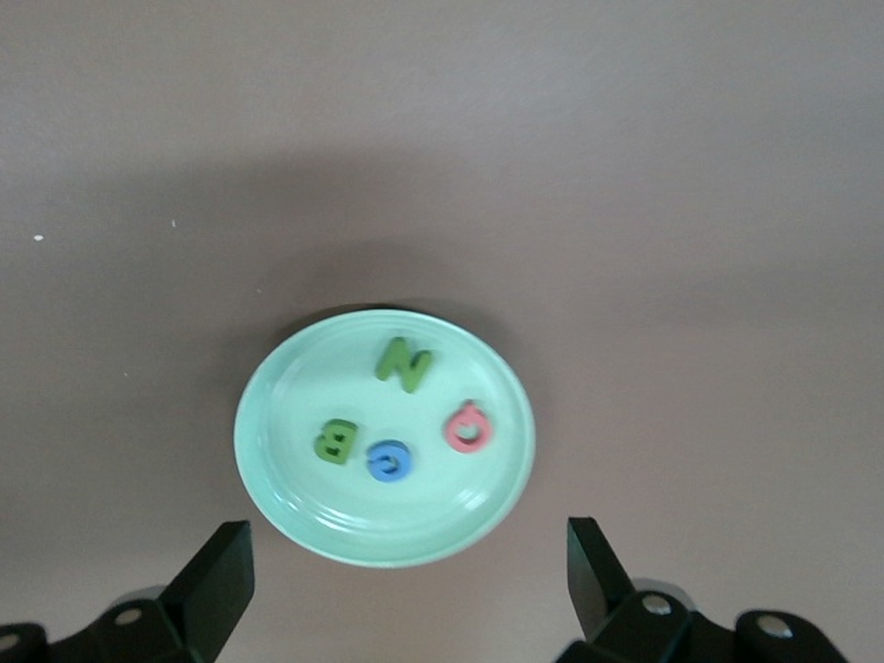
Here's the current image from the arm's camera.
* **the green plate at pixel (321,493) offset left or right of the jaws:** Left: 7.7 cm
* **gripper approach distance the green plate:** 21.7 cm
